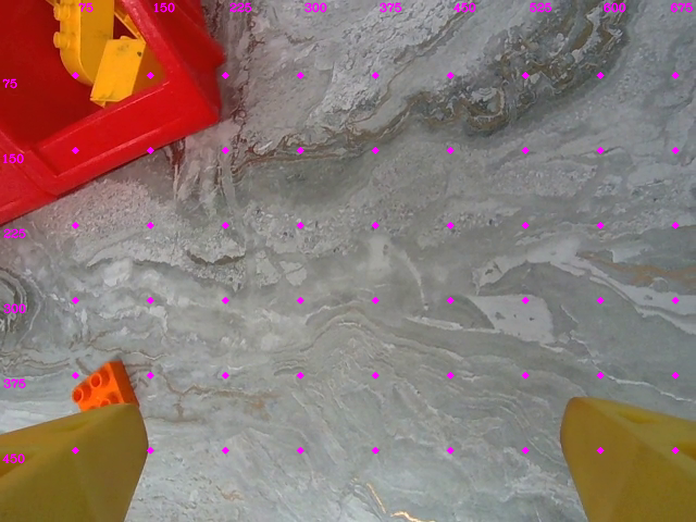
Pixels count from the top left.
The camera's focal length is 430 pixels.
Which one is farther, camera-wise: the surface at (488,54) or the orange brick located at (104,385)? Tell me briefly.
The orange brick located at (104,385), I'd say.

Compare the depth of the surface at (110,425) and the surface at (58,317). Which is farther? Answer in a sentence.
The surface at (58,317) is farther.

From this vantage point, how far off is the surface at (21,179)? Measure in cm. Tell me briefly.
Roughly 24.4 cm from the viewpoint.

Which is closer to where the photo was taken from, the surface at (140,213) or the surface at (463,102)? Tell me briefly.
The surface at (463,102), I think.

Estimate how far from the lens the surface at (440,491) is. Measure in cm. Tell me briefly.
Roughly 18.4 cm.

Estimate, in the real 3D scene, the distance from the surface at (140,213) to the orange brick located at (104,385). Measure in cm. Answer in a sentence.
It comes to 10.5 cm.

